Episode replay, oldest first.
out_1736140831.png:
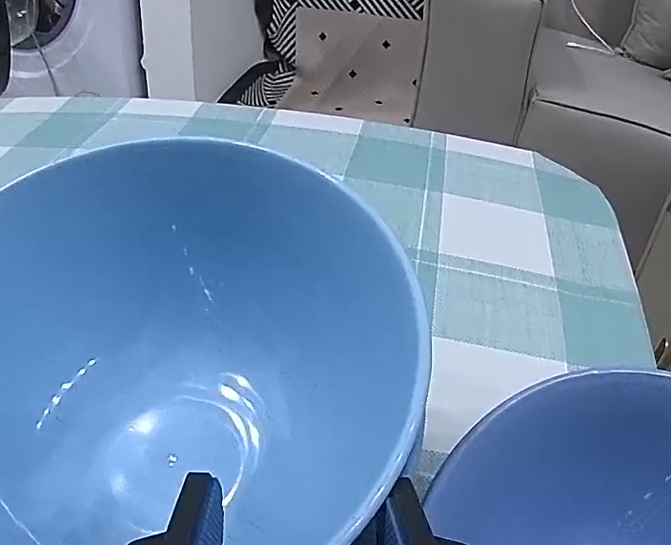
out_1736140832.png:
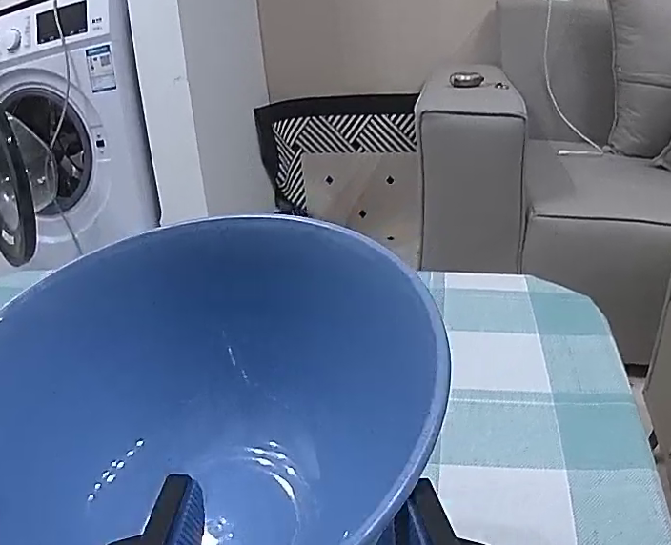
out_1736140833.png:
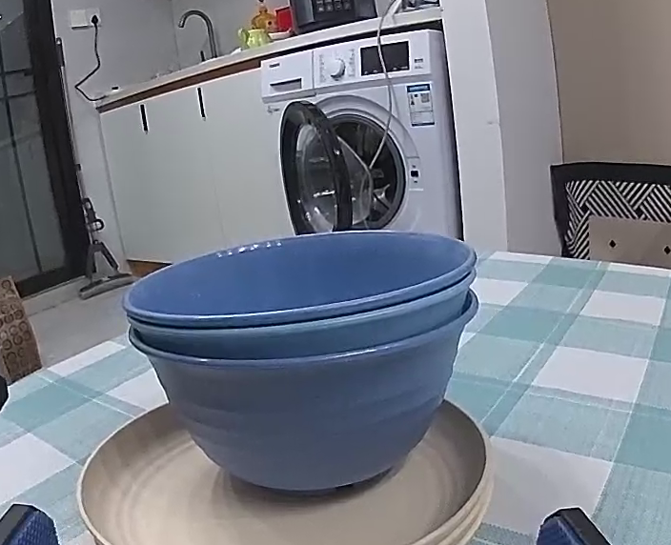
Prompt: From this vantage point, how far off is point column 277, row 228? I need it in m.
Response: 2.055

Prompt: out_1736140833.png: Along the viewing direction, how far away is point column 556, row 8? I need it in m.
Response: 1.676

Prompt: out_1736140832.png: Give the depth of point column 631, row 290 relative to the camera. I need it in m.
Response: 0.966

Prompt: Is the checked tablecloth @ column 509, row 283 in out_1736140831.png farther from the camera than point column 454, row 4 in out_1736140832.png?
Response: no

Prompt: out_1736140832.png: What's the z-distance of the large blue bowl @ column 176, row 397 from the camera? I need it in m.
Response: 0.212

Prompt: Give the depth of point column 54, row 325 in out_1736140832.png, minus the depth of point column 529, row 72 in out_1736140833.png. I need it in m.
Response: -1.353

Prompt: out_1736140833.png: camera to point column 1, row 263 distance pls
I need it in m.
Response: 2.315

